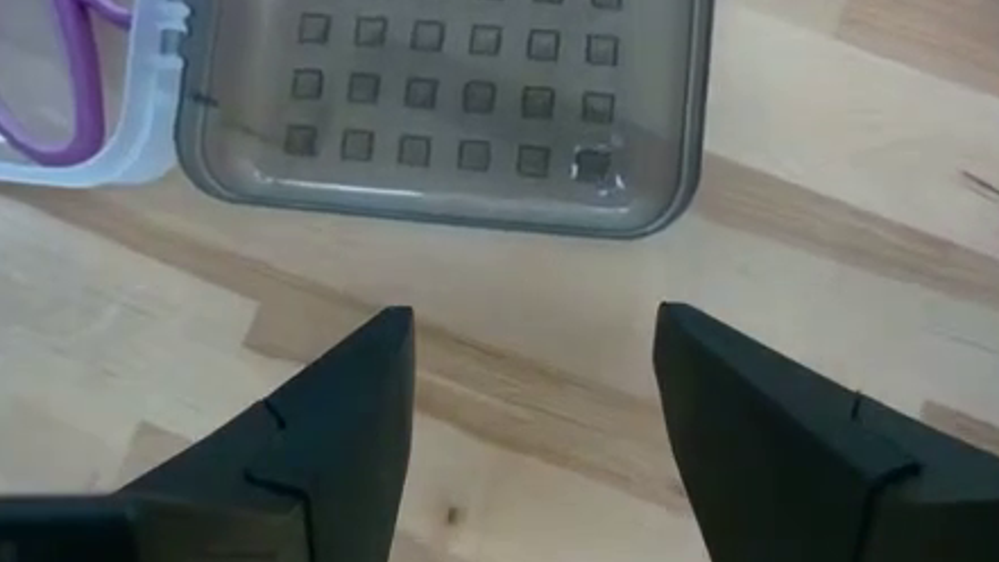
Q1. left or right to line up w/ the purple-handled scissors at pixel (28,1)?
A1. Left

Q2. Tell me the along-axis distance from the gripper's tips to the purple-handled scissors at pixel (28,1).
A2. Approx. 14.0 centimetres

